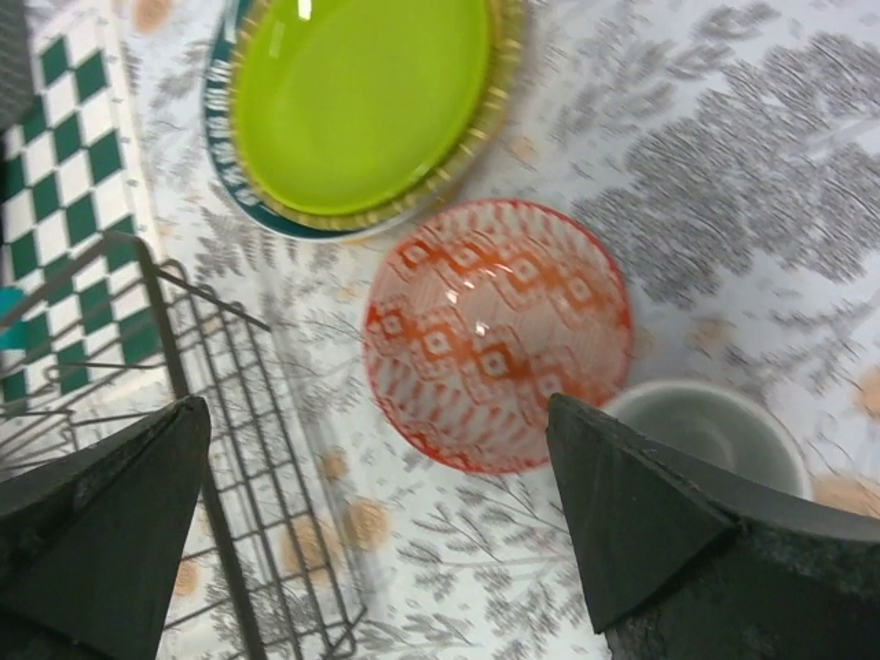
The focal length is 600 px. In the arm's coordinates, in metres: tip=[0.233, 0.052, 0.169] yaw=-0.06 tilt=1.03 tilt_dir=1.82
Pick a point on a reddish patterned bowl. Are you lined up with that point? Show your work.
Reddish patterned bowl: pixel (497, 330)
Going straight down, the gripper lands at: (525, 398)
Gap right in the image ≈ -0.014 m
Gap up in the image ≈ 0.034 m
Image right, in the arm's axes = (cos(yaw), sin(yaw)) = (cos(-0.06), sin(-0.06)) = (0.998, -0.060)
Image up, in the arm's axes = (-sin(yaw), cos(yaw)) = (0.060, 0.998)
Move = gap right * image right + gap up * image up = -0.014 * (0.998, -0.060) + 0.034 * (0.060, 0.998) = (-0.012, 0.035) m
New position = tip + move = (0.233, 0.052) + (-0.012, 0.035) = (0.221, 0.087) m
Length of the move = sqrt((-0.012)^2 + 0.035^2) = 0.037 m
Lined up (within 0.02 m)? 0.037 >= 0.02, so no
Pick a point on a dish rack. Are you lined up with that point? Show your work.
Dish rack: pixel (278, 598)
Going straight down, the gripper lands at: (525, 398)
Gap right in the image ≈ -0.148 m
Gap up in the image ≈ -0.118 m
Image right, in the arm's axes = (cos(yaw), sin(yaw)) = (cos(-0.06), sin(-0.06)) = (0.998, -0.060)
Image up, in the arm's axes = (-sin(yaw), cos(yaw)) = (0.060, 0.998)
Move = gap right * image right + gap up * image up = -0.148 * (0.998, -0.060) + (-0.118) * (0.060, 0.998) = (-0.155, -0.109) m
New position = tip + move = (0.233, 0.052) + (-0.155, -0.109) = (0.078, -0.057) m
Length of the move = sqrt((-0.155)^2 + (-0.109)^2) = 0.189 m
Lined up (within 0.02 m)? 0.189 >= 0.02, so no
